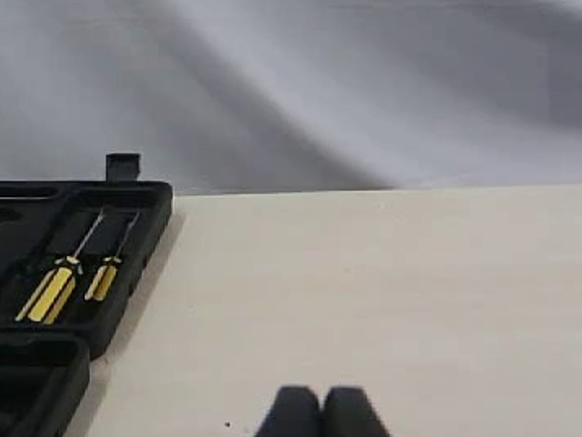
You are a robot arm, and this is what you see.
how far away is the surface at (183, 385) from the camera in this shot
46.3 centimeters

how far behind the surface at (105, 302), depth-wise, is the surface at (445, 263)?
7.7 centimeters

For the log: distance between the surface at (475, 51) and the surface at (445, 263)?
37.5 centimeters

